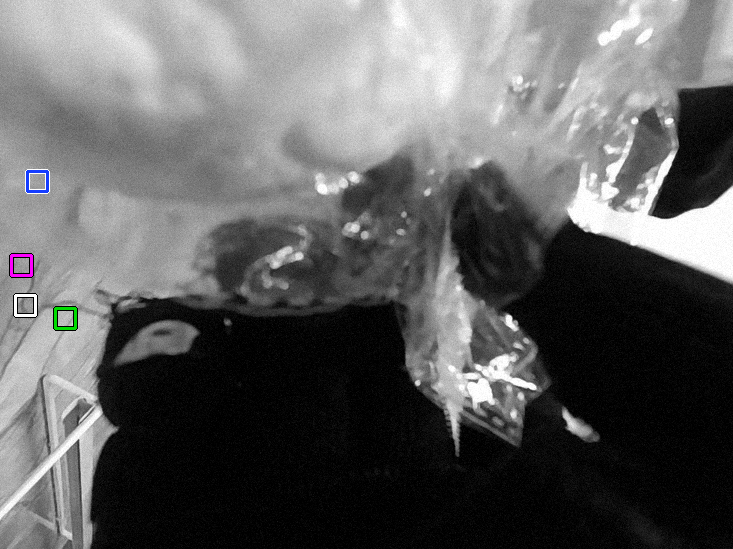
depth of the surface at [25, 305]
146 mm or so.
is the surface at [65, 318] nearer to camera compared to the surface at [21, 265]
Nope
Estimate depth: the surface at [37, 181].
Close to 120 mm.
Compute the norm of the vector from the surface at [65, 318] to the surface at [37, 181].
About 75 mm, straight-line.
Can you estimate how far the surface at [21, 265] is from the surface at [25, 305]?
I get 20 mm.
